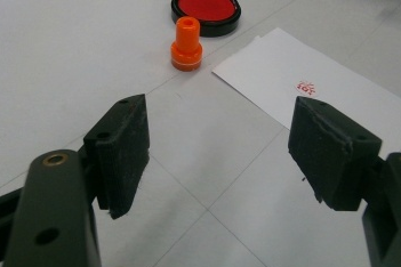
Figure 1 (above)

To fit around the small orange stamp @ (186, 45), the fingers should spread 0.023 meters.
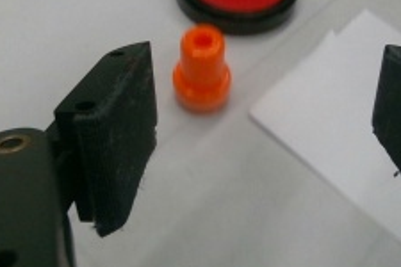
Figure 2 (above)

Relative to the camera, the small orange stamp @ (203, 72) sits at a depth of 0.156 meters.
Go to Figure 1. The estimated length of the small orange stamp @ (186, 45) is 0.040 meters.
